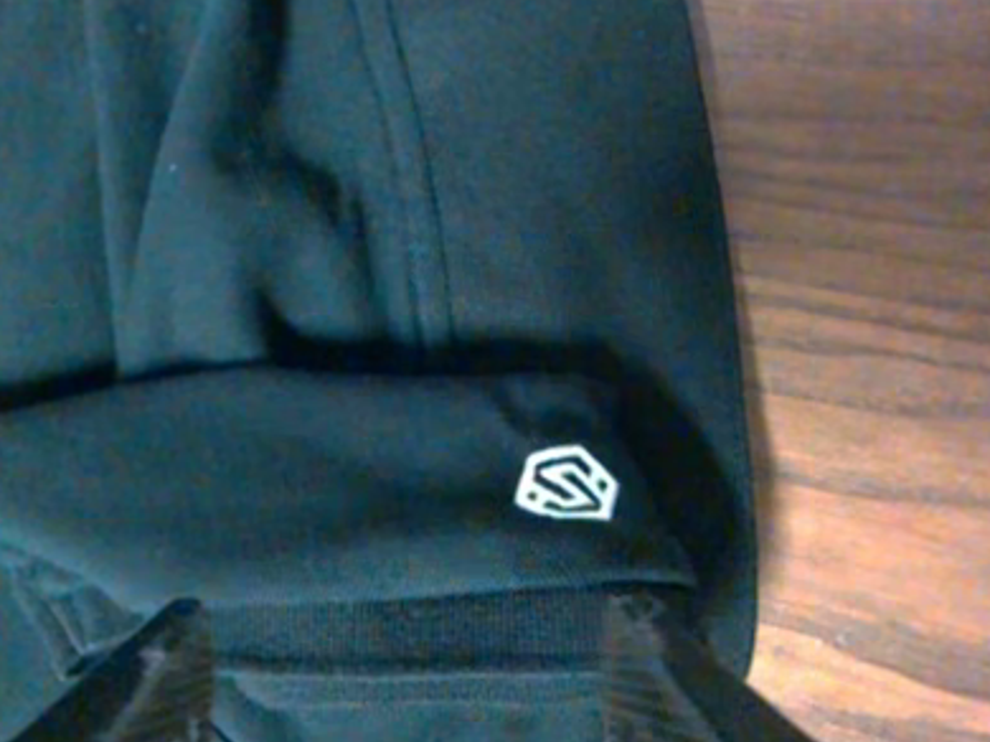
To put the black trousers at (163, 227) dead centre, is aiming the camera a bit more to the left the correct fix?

Yes

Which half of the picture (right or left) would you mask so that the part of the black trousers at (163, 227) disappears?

Left

